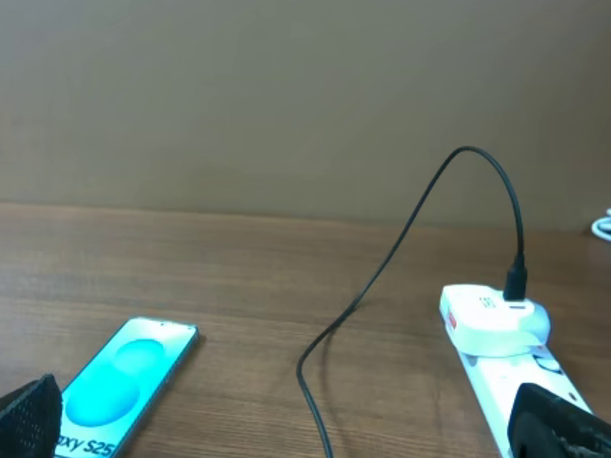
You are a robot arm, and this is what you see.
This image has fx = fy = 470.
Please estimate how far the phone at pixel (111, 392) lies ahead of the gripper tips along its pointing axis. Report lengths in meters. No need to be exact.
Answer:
0.19 m.
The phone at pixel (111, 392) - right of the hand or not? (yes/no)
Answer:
No.
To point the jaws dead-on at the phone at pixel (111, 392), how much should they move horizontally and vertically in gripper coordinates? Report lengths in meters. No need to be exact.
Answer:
Left 0.13 m, then down 0.18 m.
